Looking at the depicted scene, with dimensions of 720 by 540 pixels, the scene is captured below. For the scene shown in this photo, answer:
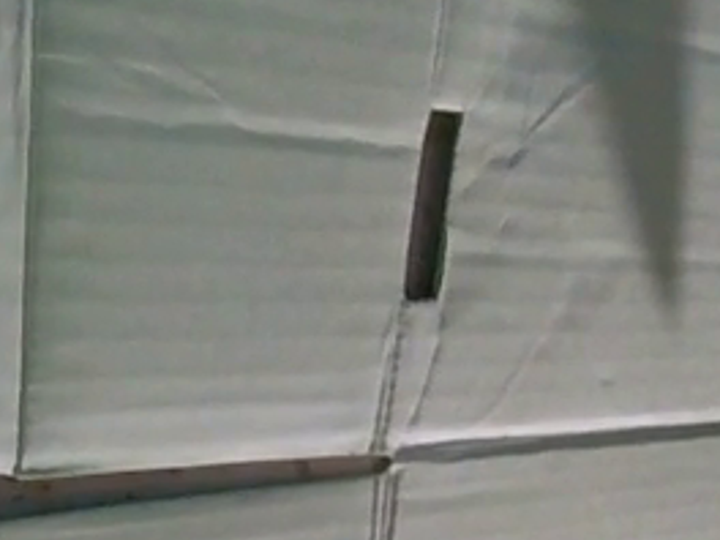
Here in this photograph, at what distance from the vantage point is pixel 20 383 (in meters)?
0.09

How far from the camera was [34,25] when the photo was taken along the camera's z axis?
91 millimetres

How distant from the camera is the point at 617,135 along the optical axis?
0.13 metres

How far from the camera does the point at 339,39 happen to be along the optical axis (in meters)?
0.11

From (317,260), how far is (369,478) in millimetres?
25

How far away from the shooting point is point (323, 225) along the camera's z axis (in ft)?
0.36

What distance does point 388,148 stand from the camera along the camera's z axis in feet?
0.37

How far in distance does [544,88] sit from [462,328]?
28 millimetres

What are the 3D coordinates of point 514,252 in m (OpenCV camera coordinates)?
(0.017, -0.002, 0.123)

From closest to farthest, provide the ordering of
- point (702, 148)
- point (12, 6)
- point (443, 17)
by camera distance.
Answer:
point (12, 6) → point (443, 17) → point (702, 148)

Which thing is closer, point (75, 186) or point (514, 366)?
point (75, 186)

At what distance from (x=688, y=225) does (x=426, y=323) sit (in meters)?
0.04

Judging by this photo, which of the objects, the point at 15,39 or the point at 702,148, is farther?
the point at 702,148

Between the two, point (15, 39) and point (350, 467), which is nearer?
point (15, 39)

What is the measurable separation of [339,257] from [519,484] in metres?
0.04

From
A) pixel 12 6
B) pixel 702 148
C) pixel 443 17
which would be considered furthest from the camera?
pixel 702 148

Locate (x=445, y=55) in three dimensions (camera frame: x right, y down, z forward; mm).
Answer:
(9, -22, 114)

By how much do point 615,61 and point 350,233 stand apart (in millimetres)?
40

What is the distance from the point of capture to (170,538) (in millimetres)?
103

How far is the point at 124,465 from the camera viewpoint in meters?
0.10

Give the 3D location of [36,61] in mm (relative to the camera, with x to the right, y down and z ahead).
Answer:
(-27, -17, 91)

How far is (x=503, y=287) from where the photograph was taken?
0.401 ft

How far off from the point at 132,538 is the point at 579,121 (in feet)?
0.22
